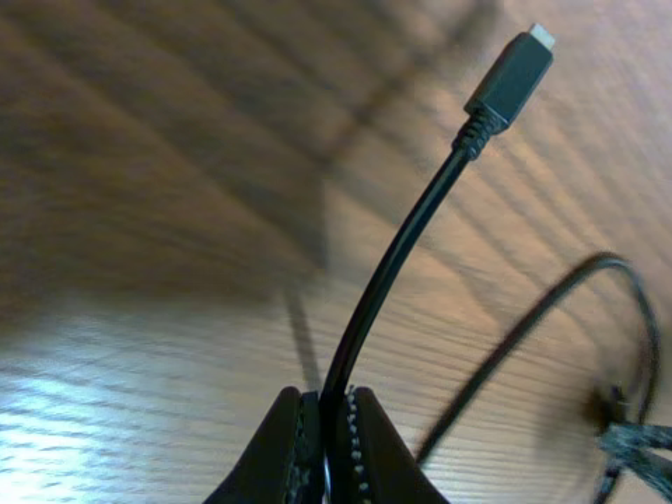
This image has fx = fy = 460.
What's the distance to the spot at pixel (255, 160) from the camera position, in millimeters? About 101 millimeters
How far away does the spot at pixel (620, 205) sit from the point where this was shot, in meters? About 0.187 meters
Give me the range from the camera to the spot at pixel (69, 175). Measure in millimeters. About 83 millimeters
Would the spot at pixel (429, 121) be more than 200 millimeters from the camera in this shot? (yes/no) No
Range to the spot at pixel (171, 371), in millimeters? About 106 millimeters
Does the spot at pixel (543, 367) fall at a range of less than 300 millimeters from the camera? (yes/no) Yes
